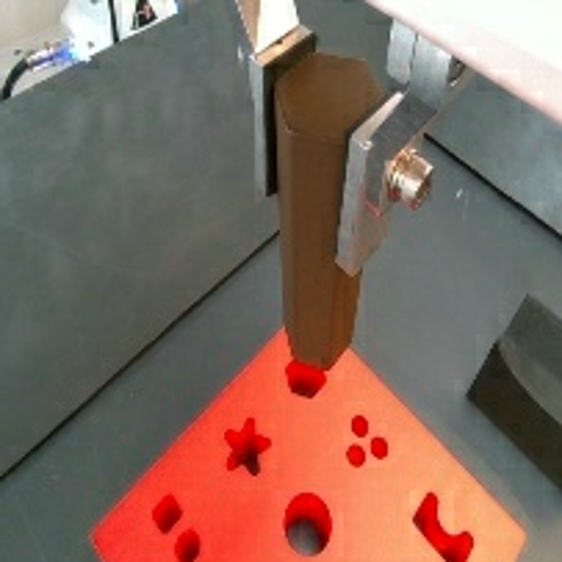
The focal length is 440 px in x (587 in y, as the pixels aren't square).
Tell which is farther away: the red block @ 364,505 or the surface at 452,330. Use a full sentence.
Comparing the red block @ 364,505 with the surface at 452,330, the object at greater depth is the surface at 452,330.
Given the surface at 369,413 and the surface at 352,256, return the one farther from the camera. Use a full sentence.
Between the surface at 352,256 and the surface at 369,413, the one that lies farther from the camera is the surface at 369,413.
camera to the surface at 26,466 distance pls
Use a full sentence.
The surface at 26,466 lies at roughly 0.385 m from the camera.
